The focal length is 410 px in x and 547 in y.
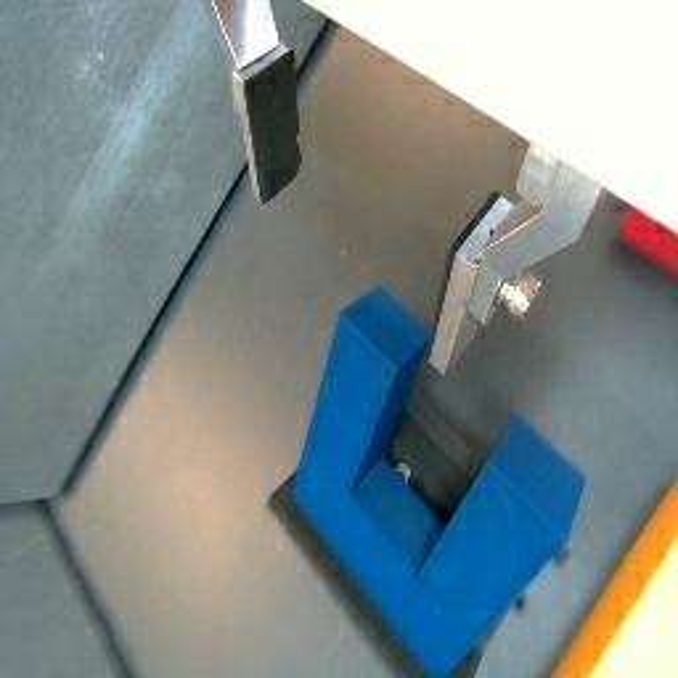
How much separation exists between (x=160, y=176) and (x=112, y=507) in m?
0.187

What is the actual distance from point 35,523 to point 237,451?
175mm

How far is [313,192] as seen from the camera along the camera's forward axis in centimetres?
29.2

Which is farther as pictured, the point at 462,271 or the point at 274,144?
the point at 274,144

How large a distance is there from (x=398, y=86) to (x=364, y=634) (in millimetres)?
255

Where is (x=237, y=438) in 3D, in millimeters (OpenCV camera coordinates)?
(-64, 51, 282)

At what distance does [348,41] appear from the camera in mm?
301

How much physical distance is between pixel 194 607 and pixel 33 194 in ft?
0.765

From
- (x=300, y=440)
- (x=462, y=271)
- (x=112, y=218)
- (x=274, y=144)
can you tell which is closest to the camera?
(x=462, y=271)

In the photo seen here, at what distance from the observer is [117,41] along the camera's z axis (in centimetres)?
26.9

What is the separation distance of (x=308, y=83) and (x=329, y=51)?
0.023 m

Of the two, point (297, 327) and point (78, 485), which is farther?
point (78, 485)

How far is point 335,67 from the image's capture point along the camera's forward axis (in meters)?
0.302

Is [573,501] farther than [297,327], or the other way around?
[297,327]

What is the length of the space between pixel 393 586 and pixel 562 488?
0.284 feet

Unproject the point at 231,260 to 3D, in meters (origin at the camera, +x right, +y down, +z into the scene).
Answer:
(-0.074, -0.043, 0.305)

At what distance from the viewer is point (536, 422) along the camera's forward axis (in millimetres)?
225

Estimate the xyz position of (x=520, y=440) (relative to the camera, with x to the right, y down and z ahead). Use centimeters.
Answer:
(7.1, 2.9, 15.4)

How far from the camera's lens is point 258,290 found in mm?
294

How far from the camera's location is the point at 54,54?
26.1cm

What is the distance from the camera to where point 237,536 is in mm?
271

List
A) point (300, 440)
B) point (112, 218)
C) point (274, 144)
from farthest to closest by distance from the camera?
point (112, 218)
point (300, 440)
point (274, 144)

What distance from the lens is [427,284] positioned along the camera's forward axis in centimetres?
25.6
